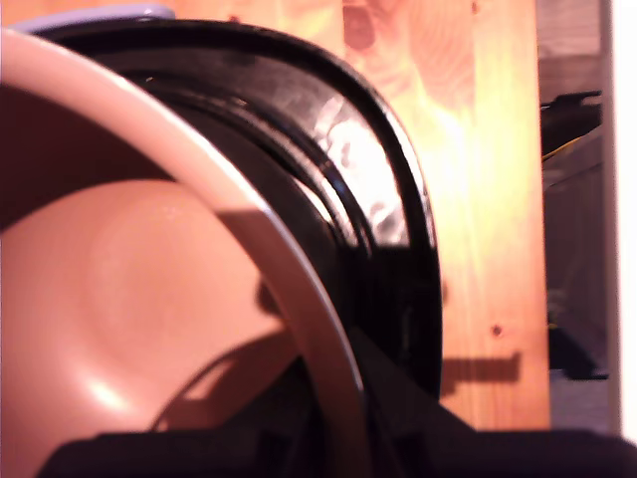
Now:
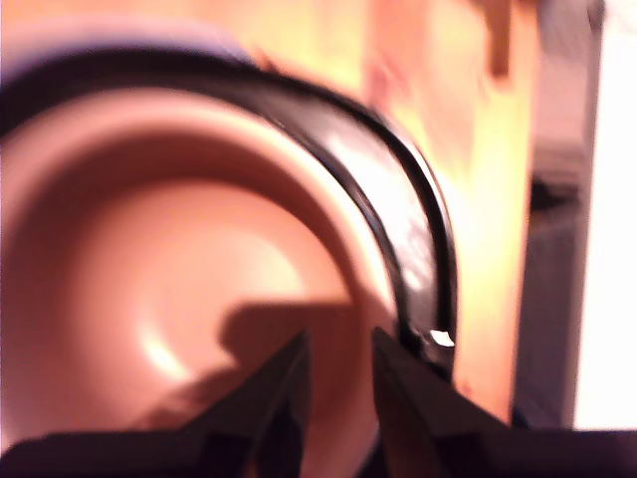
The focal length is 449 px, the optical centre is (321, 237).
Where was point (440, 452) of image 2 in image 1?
on the gripper
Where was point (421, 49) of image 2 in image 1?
out of view
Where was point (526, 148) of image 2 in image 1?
[534, 69]
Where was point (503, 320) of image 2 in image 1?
[529, 256]
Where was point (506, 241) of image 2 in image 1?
[523, 173]
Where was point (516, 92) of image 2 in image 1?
[515, 8]
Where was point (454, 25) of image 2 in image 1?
out of view
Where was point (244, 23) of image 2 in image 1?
out of view
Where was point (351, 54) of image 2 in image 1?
[332, 1]
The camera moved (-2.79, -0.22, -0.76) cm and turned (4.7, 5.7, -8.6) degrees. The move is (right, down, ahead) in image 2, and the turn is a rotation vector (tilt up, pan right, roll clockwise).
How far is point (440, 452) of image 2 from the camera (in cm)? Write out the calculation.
Match in image 1: it moves with the camera, so can't triangulate
Depth ≈ 7.1 cm
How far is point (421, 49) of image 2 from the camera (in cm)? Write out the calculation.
Match in image 1: out of view, so can't triangulate
Depth ≈ 38.6 cm
